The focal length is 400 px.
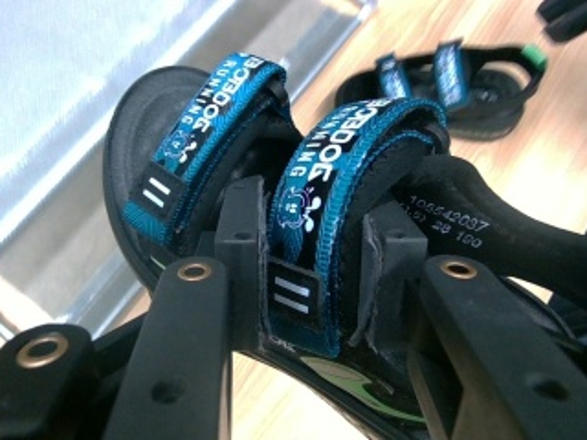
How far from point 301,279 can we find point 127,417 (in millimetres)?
52

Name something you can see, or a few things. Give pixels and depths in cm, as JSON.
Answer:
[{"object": "matching sandal", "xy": [454, 83], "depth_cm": 32.7}, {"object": "black sandal", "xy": [189, 138], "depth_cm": 12.3}]

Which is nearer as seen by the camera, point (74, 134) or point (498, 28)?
point (74, 134)

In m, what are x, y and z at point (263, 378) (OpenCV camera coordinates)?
(-0.025, 0.131, 0.326)

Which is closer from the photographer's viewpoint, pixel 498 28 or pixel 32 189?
pixel 32 189

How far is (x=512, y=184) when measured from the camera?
15.70 inches

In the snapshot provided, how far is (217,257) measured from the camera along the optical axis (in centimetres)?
8.5

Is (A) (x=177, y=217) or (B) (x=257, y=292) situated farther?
(A) (x=177, y=217)

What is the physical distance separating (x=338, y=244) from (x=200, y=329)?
0.040 meters

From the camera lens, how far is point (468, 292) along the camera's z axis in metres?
0.073

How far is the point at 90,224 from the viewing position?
35.0 cm

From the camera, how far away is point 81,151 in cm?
36.7

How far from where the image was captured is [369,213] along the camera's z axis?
3.80 inches

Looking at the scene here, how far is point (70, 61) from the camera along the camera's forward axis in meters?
0.381

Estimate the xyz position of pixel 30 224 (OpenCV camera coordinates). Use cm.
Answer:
(-23.7, 0.4, 34.5)

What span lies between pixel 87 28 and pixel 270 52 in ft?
0.618

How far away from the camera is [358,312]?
0.097m

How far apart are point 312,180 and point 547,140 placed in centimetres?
41.5
